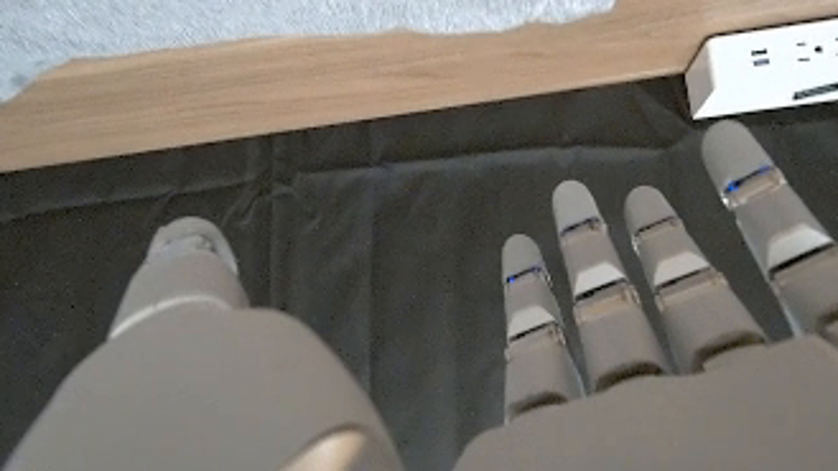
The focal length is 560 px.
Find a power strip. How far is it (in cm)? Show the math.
Position in the image: (795, 64)
Opposite edges: (781, 25), (793, 106)
Size in pixels = √((793 − 781)² + (106 − 25)²) = 82 px
Real size ≈ 7.0 cm
Depth = focal length × real size / size in pixels = 560 × 7.0 / 82 = 47.8 cm
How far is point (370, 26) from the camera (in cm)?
32.0
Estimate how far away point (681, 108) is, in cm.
53.8
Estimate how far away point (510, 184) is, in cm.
53.9
